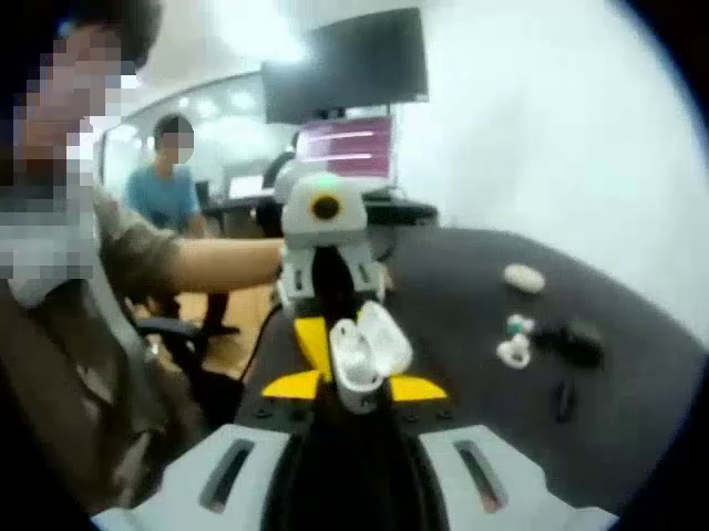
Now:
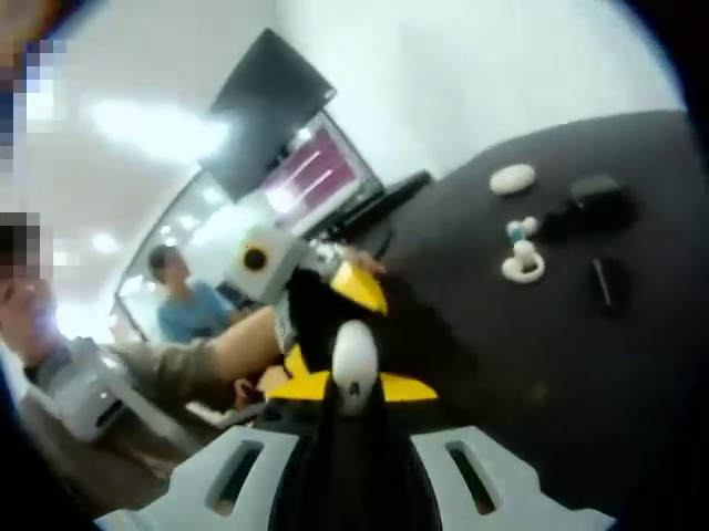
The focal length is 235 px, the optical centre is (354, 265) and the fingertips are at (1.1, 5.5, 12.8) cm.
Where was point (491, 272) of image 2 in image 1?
[484, 342]
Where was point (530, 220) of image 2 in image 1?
[529, 322]
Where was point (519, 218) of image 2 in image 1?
[521, 315]
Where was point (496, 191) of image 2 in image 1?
[508, 280]
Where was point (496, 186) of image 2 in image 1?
[510, 276]
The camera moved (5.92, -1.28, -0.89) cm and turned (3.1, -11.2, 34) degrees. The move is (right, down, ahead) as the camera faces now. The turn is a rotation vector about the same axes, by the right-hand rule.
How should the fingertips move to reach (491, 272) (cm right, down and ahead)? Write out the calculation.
Same point in image 1: (484, 342)
Lens distortion: too large to triangulate
Depth by eye ≈ 14.8 cm
Right of the camera ≈ 9.8 cm
Down from the camera ≈ 0.5 cm
Offset = (right, down, depth) − fingertips = (9.8, 0.5, 14.8) − (1.1, 5.5, 12.8) = (8.7, -5.0, 2.0) cm
Would the fingertips close on that exact spot? no
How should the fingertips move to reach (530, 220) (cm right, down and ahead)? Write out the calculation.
Same point in image 1: (529, 322)
Lens distortion: too large to triangulate
Depth by eye ≈ 14.0 cm
Right of the camera ≈ 13.4 cm
Down from the camera ≈ -3.4 cm
Offset = (right, down, depth) − fingertips = (13.4, -3.4, 14.0) − (1.1, 5.5, 12.8) = (12.3, -8.9, 1.2) cm
Would the fingertips close on that exact spot? no
